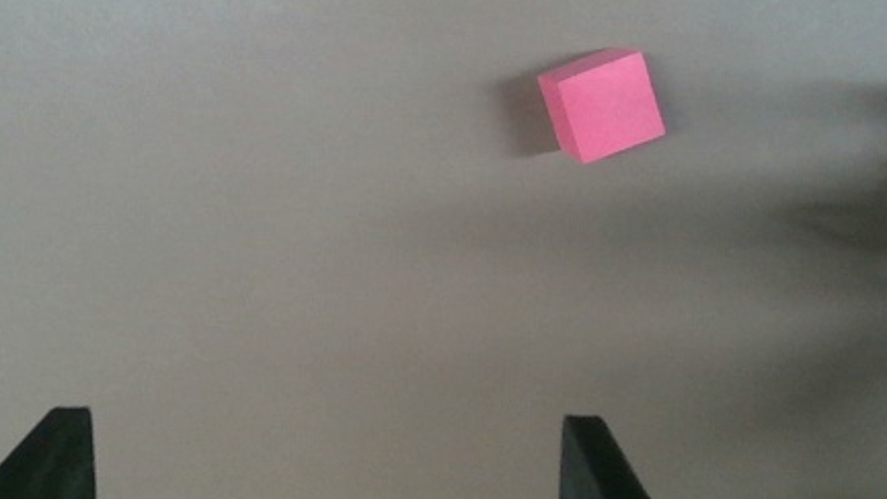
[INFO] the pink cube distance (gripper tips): 16 inches
